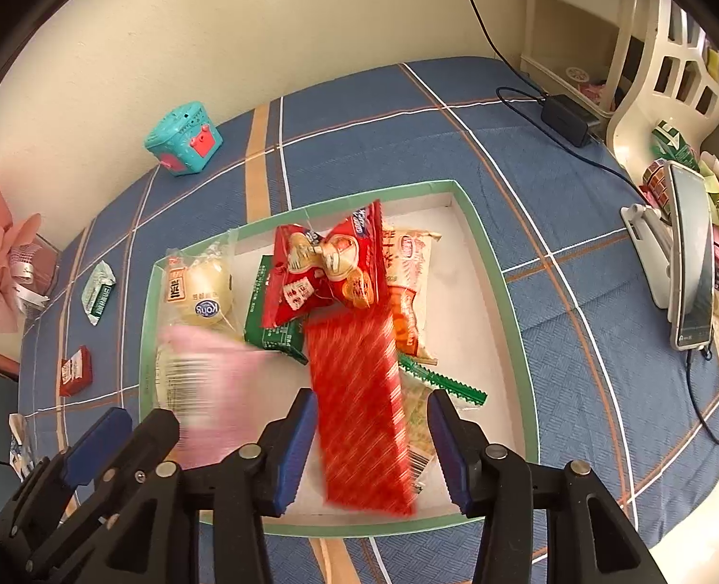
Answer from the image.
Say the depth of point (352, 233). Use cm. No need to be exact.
The camera is 16 cm from point (352, 233).
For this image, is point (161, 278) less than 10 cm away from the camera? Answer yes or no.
No
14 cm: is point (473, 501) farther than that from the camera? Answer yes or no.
No
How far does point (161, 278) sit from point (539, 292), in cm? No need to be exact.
Approximately 34 cm.
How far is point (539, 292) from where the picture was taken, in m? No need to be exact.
About 0.19 m from the camera.
